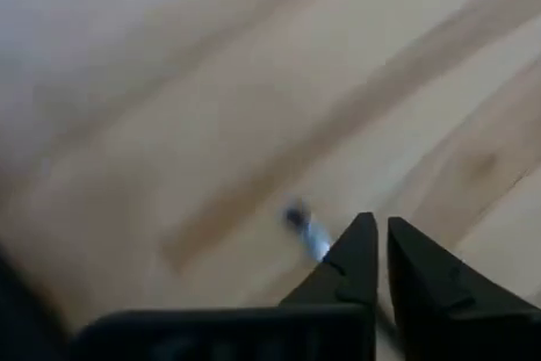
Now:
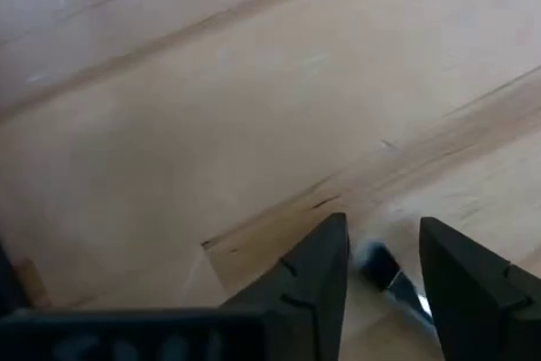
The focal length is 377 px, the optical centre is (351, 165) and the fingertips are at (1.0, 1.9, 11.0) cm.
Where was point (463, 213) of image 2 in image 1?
[347, 174]
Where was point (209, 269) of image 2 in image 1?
[163, 257]
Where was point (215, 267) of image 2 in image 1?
[166, 254]
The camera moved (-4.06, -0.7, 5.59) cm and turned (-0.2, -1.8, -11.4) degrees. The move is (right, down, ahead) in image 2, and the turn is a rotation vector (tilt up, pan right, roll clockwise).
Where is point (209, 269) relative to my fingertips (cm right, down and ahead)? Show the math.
In image 1: (163, 257)
Lens distortion: small
Without the rotation = (163, 257) rotated by (0.2, 1.8, 11.4) degrees = (164, 217)
Shift in y = 217 - 269 = -52 px
Pixels from centre = 217 - 165 = 52 px
Depth = (focal length × move down - pixels from centre × move ahead) / shift = (377 × (-0.7) - 52 × 5.59) / (-52) = (-263.9 - 290.68) / (-52) = -554.58 / (-52) = 10.7 cm
Right of the camera = (x - centre x) × depth / focal length = (209 - 351) × 10.7 / 377 = -4.0 cm
Down from the camera = (y - centre y) × depth / focal length = (269 - 165) × 10.7 / 377 = 3.0 cm
From the fingertips = (right, down, depth) - fingertips = (-4.0, 3.0, 10.7) - (1.0, 1.9, 11.0) = (-5.0, 1.1, -0.3) cm
Is that point where the fingertips would close? no
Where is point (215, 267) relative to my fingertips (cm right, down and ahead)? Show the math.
In image 1: (166, 254)
Lens distortion: small
Without the rotation = (166, 254) rotated by (0.2, 1.8, 11.4) degrees = (167, 215)
Shift in y = 215 - 267 = -52 px
Pixels from centre = 215 - 165 = 50 px
Depth = (focal length × move down - pixels from centre × move ahead) / shift = (377 × (-0.7) - 50 × 5.59) / (-52) = (-263.9 - 279.5) / (-52) = -543.4 / (-52) = 10.4 cm
Right of the camera = (x - centre x) × depth / focal length = (215 - 351) × 10.4 / 377 = -3.8 cm
Down from the camera = (y - centre y) × depth / focal length = (267 - 165) × 10.4 / 377 = 2.8 cm
From the fingertips = (right, down, depth) - fingertips = (-3.8, 2.8, 10.4) - (1.0, 1.9, 11.0) = (-4.8, 0.9, -0.6) cm
Is that point where the fingertips would close? maybe
